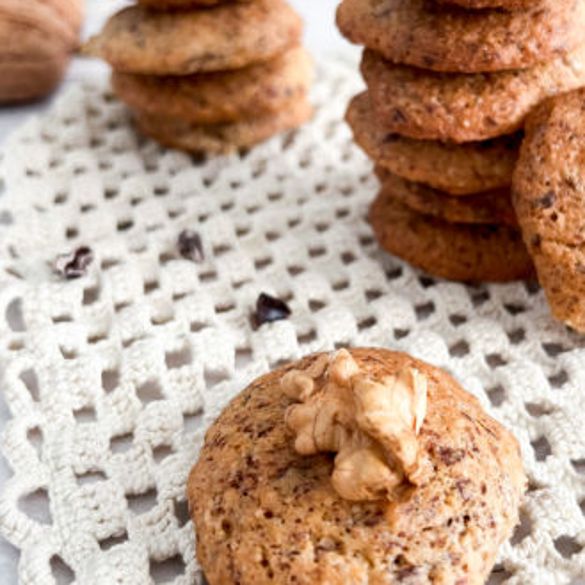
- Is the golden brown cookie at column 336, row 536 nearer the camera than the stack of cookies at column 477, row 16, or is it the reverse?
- The golden brown cookie
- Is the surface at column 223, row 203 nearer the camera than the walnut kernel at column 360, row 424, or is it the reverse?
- The walnut kernel at column 360, row 424
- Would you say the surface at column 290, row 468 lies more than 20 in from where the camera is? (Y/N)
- N
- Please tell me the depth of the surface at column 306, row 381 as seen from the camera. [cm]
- Approx. 31.9 cm
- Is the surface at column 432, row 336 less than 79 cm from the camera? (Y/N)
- Y
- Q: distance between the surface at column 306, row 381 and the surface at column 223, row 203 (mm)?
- Approx. 130 mm
